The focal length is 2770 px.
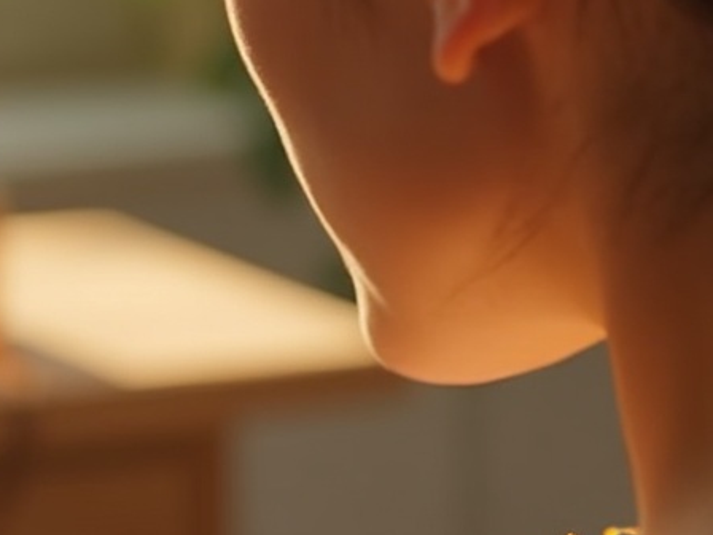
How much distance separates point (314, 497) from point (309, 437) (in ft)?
0.21

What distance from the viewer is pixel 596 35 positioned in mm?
672

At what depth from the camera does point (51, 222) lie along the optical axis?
2.48 meters

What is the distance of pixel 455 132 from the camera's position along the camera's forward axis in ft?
2.34

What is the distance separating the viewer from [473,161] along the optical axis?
0.72 m

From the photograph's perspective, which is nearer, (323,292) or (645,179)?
(645,179)

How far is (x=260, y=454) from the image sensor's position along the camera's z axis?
2826mm

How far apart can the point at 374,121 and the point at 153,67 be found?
7.70 ft

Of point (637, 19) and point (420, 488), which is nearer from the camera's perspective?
point (637, 19)

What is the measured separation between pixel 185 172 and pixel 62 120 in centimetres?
16

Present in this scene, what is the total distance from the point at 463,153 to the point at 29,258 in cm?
165

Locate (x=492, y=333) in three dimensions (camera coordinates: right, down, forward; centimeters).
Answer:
(4, 2, 79)

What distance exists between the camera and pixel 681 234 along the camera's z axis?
686mm

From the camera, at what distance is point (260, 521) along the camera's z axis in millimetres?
2829

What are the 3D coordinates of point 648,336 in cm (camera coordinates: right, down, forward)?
(7, 2, 70)

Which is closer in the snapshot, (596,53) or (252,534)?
(596,53)

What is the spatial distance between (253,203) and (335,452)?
271mm

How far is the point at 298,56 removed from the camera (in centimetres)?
75

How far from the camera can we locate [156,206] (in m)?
2.79

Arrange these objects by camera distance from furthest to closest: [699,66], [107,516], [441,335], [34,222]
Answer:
[34,222], [107,516], [441,335], [699,66]

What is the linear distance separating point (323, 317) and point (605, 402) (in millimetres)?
556

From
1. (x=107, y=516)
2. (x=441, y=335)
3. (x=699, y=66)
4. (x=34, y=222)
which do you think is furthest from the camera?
(x=34, y=222)

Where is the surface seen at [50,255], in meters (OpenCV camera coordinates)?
(-0.26, -0.01, 2.36)
